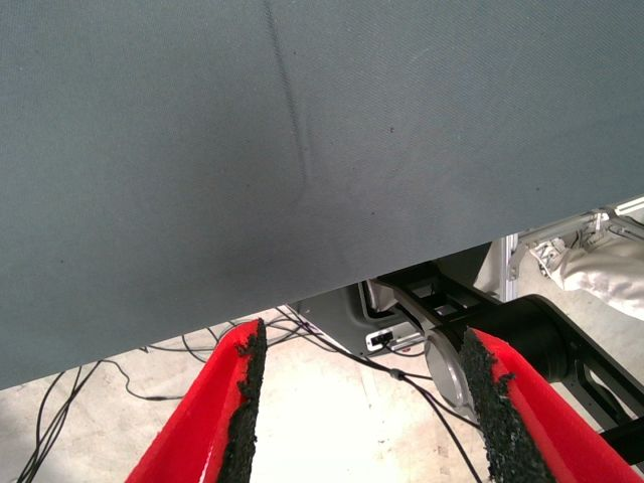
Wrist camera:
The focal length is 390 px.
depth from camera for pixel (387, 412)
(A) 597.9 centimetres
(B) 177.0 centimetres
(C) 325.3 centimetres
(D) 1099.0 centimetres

(B)

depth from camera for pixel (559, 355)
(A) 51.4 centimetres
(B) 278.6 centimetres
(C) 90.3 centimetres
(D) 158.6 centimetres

(A)

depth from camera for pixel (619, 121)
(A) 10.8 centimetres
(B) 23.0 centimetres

(B)

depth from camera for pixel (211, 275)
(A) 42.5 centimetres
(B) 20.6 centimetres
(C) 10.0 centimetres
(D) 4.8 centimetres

(B)

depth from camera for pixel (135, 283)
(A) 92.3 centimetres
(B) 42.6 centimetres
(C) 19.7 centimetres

(C)

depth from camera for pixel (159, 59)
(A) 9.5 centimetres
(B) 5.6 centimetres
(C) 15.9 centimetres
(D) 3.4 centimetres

(C)

